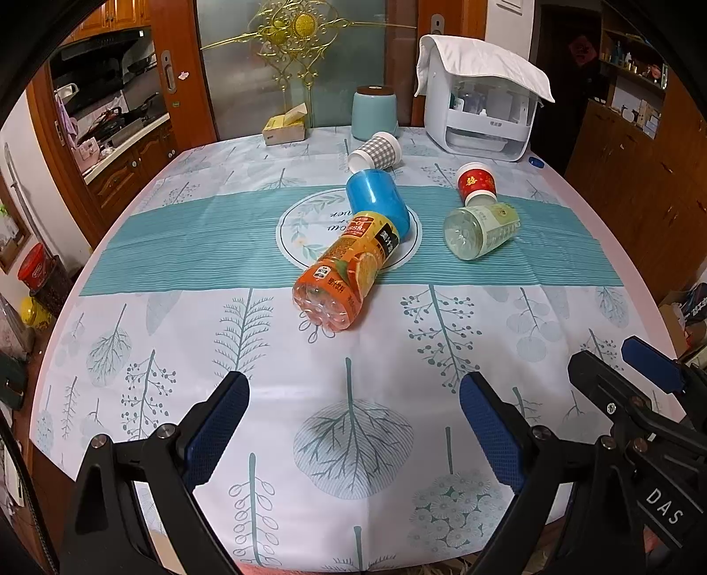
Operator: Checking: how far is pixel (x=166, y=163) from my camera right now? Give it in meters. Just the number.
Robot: 1.347
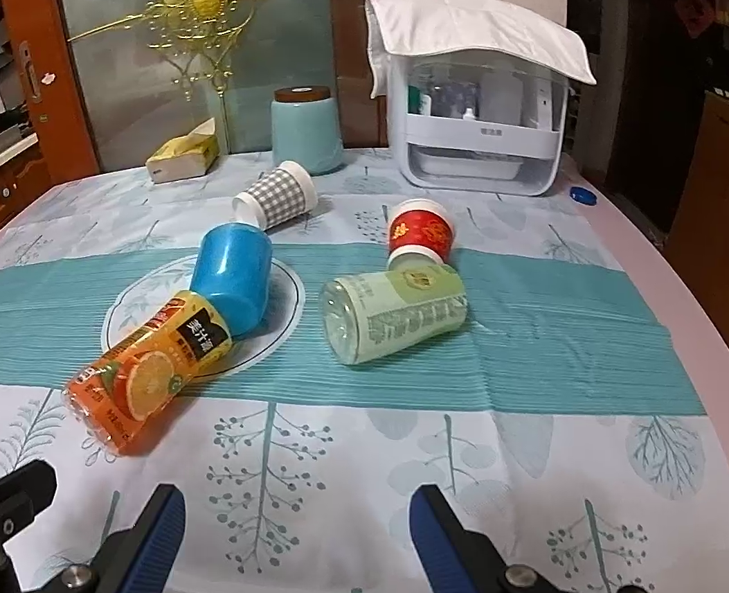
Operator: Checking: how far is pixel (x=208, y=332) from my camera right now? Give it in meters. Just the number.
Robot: 0.293
